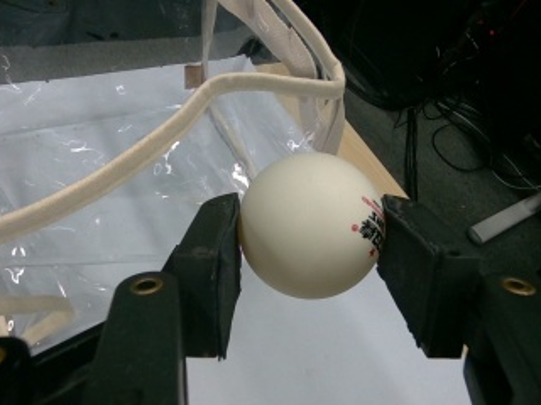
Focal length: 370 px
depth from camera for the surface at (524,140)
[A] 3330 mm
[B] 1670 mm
B
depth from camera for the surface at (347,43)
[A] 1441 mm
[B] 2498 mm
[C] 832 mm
A
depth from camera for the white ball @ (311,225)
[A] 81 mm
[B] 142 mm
A
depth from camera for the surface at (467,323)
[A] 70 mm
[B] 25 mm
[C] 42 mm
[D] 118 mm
A
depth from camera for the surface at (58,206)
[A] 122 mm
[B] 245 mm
A
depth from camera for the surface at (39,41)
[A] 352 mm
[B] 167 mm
A
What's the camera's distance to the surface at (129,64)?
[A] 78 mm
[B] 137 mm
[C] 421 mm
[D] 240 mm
C
